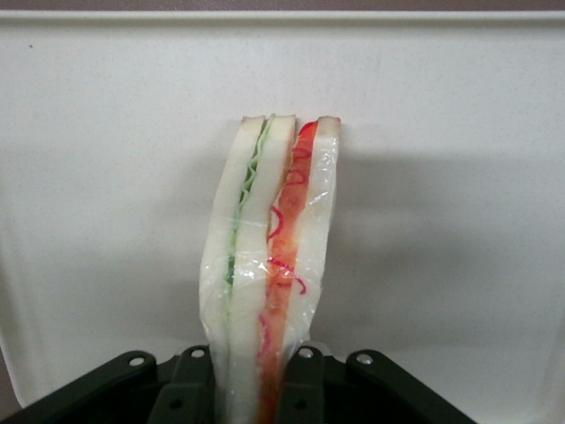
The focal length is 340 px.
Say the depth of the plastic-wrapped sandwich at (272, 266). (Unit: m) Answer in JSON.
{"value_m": 0.129}
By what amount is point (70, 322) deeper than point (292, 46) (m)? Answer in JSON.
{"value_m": 0.056}
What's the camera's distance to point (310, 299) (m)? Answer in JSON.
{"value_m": 0.125}
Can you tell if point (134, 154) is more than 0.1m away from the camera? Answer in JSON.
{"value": true}
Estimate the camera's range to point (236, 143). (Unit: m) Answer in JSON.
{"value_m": 0.165}
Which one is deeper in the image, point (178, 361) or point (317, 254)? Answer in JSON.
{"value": "point (317, 254)"}
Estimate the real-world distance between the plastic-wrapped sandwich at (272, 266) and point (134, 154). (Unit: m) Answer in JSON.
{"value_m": 0.114}
